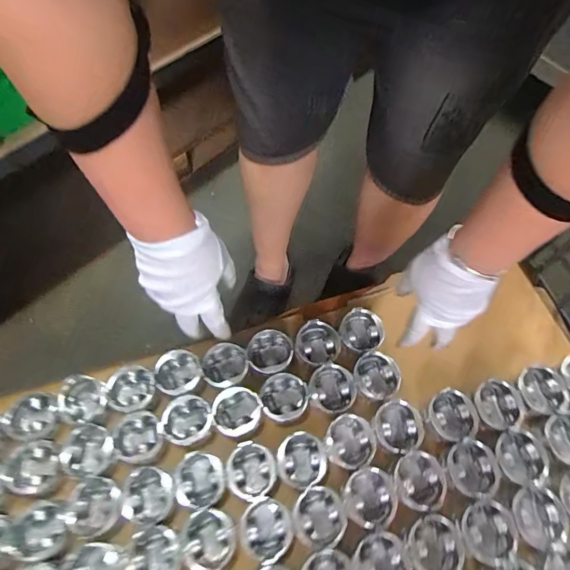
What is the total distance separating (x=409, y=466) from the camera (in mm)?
601

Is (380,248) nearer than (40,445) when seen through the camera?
No

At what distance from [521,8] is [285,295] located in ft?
2.17

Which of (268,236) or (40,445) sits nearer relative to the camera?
(40,445)

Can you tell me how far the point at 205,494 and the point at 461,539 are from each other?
1.156ft

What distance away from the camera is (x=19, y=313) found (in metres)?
0.99

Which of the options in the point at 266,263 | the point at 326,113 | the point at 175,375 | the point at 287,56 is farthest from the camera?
the point at 266,263

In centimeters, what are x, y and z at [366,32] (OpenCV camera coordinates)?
(10.2, -31.4, 50.9)

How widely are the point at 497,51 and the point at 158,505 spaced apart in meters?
0.71

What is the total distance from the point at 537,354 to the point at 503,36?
45.9cm

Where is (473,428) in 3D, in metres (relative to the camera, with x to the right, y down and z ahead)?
(0.271, 0.205, 0.586)

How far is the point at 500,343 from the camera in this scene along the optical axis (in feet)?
2.17

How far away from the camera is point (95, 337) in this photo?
3.012ft

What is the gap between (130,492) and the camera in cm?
58.0

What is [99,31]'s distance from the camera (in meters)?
0.24

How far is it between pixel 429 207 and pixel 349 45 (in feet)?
0.88

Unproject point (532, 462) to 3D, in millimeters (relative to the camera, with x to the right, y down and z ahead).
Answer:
(352, 252, 579)

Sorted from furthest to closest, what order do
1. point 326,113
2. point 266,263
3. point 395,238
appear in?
1. point 266,263
2. point 395,238
3. point 326,113

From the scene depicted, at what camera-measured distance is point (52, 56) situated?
24.0cm

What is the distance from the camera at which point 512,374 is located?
62.5cm

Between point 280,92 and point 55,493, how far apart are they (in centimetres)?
65.7

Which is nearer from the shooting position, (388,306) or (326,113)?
(326,113)

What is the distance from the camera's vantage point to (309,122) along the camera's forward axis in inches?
22.67
